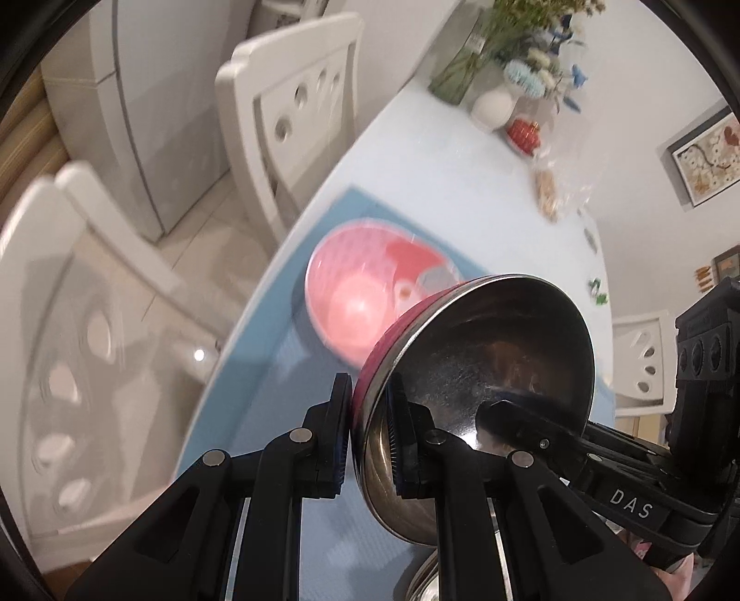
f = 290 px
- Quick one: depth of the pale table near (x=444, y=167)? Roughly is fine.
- 434mm
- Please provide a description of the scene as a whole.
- The photograph shows an indoor space with a white table surrounded by white chairs that have oval cutouts in their backs. A black gripper holds a bowl with a shiny metal interior over a blue covering, near a pink bowl. Flowers, a red ornament and a clear plastic bag are at the far end of the table, and framed pictures hang on the wall.
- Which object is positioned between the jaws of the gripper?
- A bowl with a metal interior is between the jaws.
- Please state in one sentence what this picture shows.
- A black gripper holds a metal-lined bowl above a white table, where a pink bowl rests on a blue mat.
